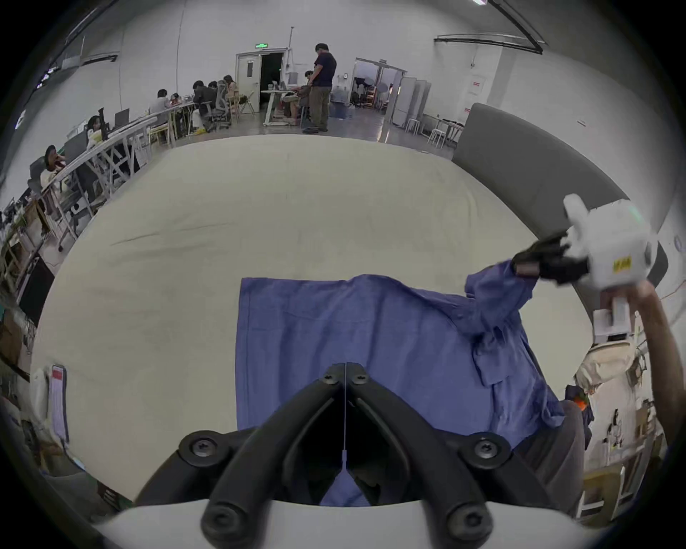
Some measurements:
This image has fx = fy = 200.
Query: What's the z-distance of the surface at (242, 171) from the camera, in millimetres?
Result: Roughly 592 mm.
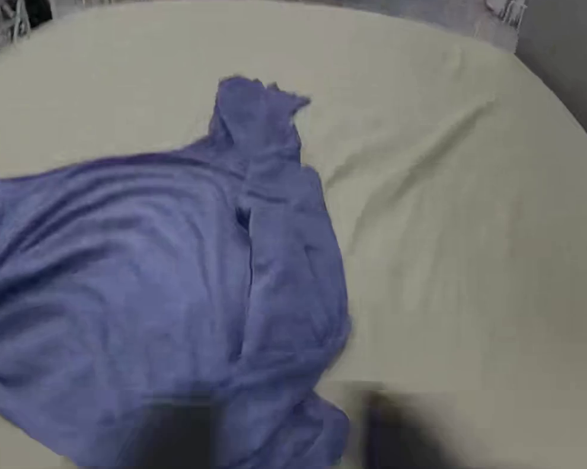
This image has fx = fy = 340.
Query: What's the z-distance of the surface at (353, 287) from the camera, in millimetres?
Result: Roughly 318 mm.
